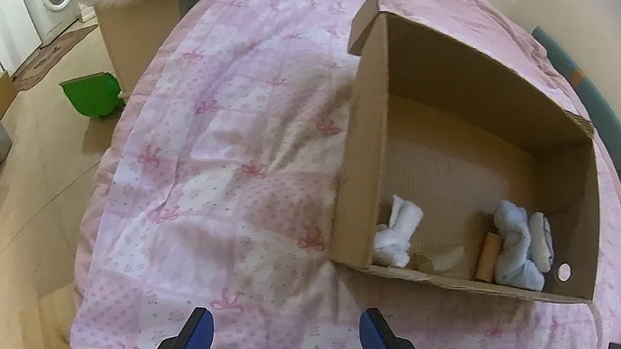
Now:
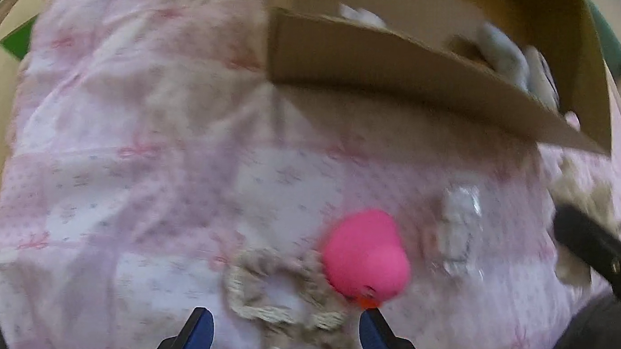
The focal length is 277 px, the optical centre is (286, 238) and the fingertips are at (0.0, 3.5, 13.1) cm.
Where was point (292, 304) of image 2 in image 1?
out of view
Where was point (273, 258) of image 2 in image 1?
out of view
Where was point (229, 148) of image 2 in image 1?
[299, 320]
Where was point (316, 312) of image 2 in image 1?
out of view
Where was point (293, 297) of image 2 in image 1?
out of view
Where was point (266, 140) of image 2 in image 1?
[326, 318]
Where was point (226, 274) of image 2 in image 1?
out of view
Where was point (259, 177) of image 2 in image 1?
[317, 345]
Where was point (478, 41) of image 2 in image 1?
[494, 215]
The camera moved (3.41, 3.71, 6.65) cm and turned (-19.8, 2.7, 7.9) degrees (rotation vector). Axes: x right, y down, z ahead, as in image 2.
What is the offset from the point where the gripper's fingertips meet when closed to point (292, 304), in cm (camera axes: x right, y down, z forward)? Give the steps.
Match in image 1: out of view, so can't triangulate
Depth ≈ 14.0 cm
Right of the camera = (x − centre x) × depth / focal length = (292 − 286) × 14.0 / 277 = 0.3 cm
Down from the camera = (y − centre y) × depth / focal length = (304 − 238) × 14.0 / 277 = 3.3 cm
Offset = (right, down, depth) − fingertips = (0.3, 3.3, 14.0) − (0.0, 3.5, 13.1) = (0.3, -0.2, 0.9) cm
Between the fingers? maybe
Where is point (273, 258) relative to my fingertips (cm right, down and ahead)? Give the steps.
Match in image 1: out of view, so can't triangulate
Depth ≈ 13.9 cm
Right of the camera = (x − centre x) × depth / focal length = (273 − 286) × 13.9 / 277 = -0.7 cm
Down from the camera = (y − centre y) × depth / focal length = (258 − 238) × 13.9 / 277 = 1.0 cm
Offset = (right, down, depth) − fingertips = (-0.7, 1.0, 13.9) − (0.0, 3.5, 13.1) = (-0.7, -2.5, 0.8) cm
Between the fingers? no
